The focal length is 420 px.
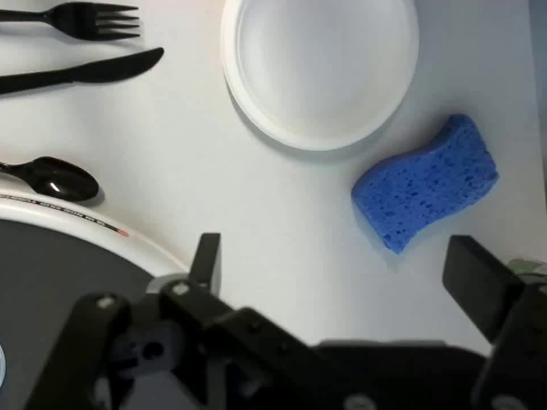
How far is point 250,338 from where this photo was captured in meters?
0.088

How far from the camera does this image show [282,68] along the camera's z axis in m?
0.316

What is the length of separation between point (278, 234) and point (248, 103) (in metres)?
0.111

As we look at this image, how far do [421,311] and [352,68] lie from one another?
23.7 cm

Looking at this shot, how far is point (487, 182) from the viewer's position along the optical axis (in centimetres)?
36.2

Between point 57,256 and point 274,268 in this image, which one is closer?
point 57,256

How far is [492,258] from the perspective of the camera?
14.0 centimetres

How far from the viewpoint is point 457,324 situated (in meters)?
0.422

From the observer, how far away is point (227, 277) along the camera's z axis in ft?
1.146

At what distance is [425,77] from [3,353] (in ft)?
1.284

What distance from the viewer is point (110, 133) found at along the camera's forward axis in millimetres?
297

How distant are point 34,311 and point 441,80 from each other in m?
0.364

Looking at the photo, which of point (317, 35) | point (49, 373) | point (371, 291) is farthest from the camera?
point (371, 291)

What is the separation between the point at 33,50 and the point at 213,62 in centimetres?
12.0

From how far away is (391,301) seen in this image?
1.302 feet

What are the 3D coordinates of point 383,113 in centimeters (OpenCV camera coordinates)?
(8.7, -7.3, 33.7)

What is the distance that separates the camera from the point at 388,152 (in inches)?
13.99

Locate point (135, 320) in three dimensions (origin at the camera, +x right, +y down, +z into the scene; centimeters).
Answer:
(-3.6, 3.0, 10.8)

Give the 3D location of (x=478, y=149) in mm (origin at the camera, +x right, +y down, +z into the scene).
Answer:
(166, -45, 350)

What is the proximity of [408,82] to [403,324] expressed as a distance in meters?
0.223

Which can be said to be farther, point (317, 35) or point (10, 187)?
point (317, 35)

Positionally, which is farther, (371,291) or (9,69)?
(371,291)

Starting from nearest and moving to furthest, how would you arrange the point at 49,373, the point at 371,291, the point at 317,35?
1. the point at 49,373
2. the point at 317,35
3. the point at 371,291
